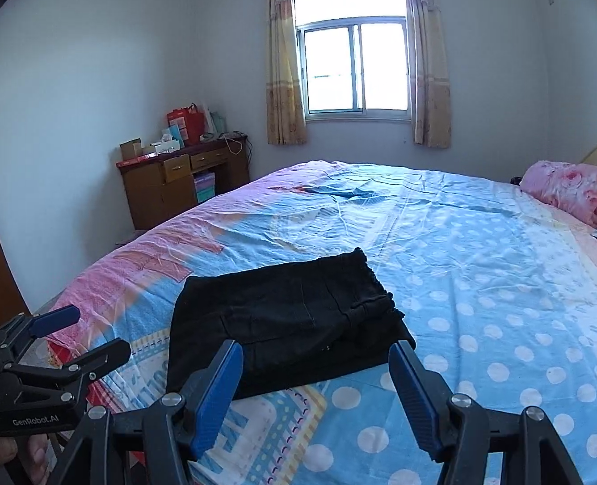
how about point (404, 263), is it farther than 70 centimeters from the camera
no
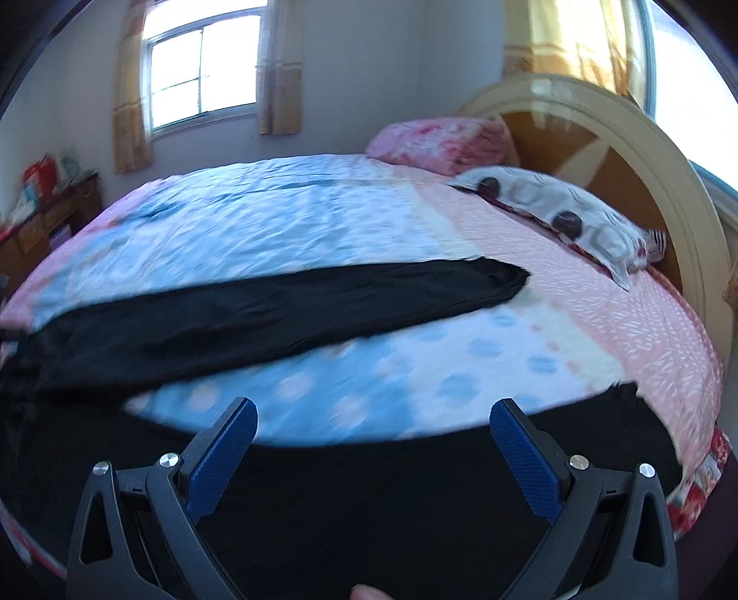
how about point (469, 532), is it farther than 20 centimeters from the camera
no
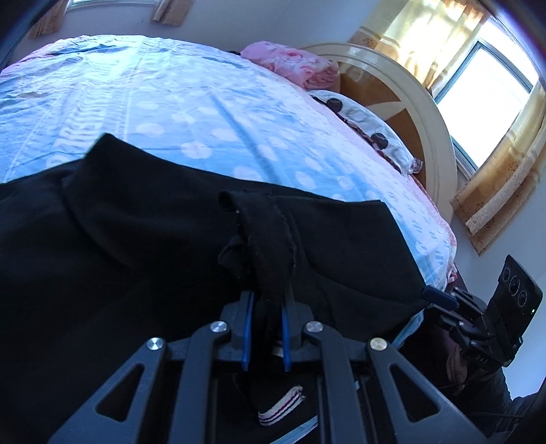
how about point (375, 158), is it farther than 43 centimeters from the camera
yes
